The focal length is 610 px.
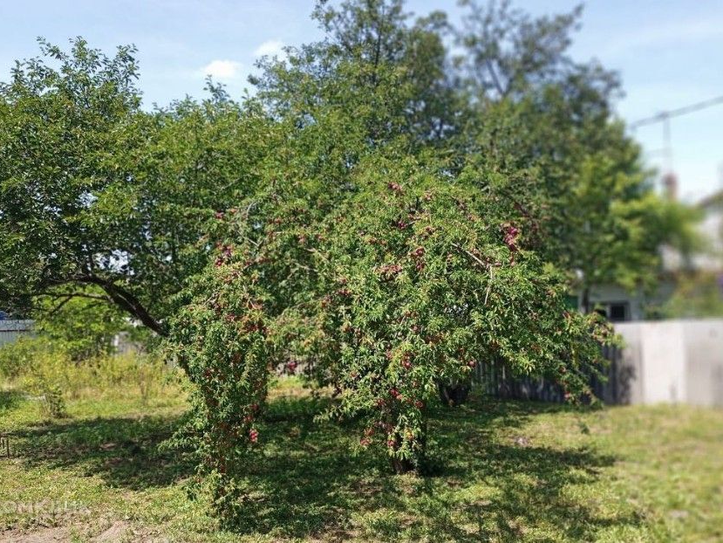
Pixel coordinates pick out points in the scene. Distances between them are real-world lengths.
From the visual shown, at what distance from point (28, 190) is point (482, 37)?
8542 millimetres

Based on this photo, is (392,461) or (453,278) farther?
(392,461)

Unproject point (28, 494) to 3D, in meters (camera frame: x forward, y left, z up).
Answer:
(5.97, 3.26, -2.18)

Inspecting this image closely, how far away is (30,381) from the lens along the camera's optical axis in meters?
9.46

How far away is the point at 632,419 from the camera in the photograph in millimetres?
1790

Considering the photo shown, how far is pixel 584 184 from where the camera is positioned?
2056 mm

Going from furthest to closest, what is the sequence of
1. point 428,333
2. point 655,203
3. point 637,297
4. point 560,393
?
point 560,393 → point 428,333 → point 637,297 → point 655,203

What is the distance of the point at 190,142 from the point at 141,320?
277 centimetres

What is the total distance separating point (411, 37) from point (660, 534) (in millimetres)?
10983

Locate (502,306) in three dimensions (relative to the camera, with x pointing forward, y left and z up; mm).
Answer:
(4338, -1003, -251)

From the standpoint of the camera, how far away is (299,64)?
30.2ft

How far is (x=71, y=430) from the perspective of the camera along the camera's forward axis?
894cm

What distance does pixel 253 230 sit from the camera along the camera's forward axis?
18.4 ft

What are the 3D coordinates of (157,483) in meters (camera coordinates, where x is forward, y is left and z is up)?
(6.32, 2.11, -2.19)

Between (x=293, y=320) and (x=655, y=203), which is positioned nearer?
(x=655, y=203)

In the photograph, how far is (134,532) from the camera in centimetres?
486

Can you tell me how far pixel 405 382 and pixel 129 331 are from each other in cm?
830

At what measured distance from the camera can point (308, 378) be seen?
244 inches

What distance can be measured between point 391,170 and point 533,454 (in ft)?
12.3

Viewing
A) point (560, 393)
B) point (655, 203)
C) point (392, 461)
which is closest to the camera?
point (655, 203)

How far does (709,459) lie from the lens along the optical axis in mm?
1128

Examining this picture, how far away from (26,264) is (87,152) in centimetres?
137

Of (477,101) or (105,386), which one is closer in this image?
(105,386)
